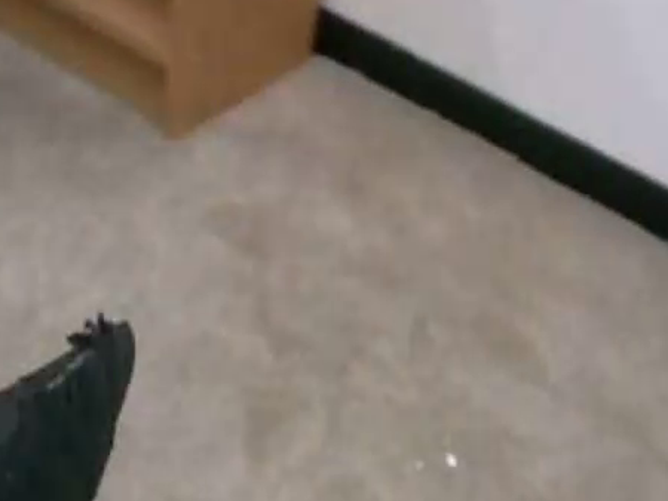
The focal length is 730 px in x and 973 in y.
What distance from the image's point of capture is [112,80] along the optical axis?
82.1cm

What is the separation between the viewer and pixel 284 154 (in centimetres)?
82.4

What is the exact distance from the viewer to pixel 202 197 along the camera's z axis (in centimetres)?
72.7

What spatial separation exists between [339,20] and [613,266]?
44.7 centimetres

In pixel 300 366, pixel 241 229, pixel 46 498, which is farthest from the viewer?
pixel 241 229

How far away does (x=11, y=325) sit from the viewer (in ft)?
1.808

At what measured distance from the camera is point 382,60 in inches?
39.35

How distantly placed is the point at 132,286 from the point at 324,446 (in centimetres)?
19.9

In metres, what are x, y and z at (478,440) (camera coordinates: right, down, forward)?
(0.117, 0.115, 0.569)

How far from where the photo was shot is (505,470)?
21.70 inches

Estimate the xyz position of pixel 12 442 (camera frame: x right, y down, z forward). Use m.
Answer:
(-0.038, 0.017, 0.087)

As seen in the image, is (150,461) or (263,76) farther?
(263,76)

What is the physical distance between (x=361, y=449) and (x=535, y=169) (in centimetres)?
51.3

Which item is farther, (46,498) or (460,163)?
(460,163)

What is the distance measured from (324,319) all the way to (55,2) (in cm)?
41.6

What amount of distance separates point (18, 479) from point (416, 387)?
0.525m

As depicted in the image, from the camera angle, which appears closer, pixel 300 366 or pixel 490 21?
pixel 300 366

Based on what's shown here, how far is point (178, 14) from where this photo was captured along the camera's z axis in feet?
2.444

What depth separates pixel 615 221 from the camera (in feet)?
2.918

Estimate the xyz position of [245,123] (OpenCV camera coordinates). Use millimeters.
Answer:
(-100, -108, 854)

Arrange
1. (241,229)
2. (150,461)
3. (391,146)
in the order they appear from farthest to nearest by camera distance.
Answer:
1. (391,146)
2. (241,229)
3. (150,461)

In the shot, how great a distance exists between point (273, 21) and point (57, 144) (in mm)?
297

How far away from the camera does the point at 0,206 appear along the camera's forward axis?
64.9 centimetres
